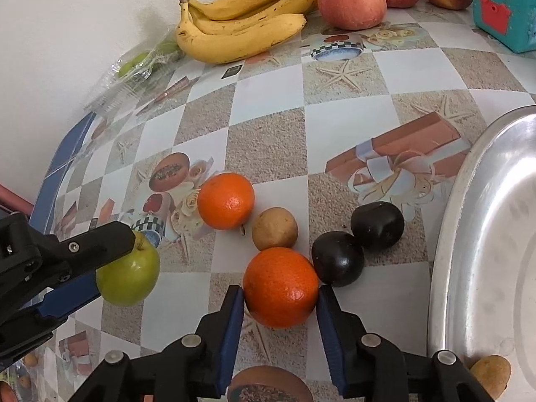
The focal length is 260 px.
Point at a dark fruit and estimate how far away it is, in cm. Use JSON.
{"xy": [338, 256], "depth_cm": 11.4}
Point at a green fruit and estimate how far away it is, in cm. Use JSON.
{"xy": [125, 281], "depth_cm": 11.8}
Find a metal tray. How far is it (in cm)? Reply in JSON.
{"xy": [492, 281], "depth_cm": 9.6}
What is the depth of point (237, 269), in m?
0.158
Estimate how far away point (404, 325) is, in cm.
11.1
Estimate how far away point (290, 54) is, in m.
0.215
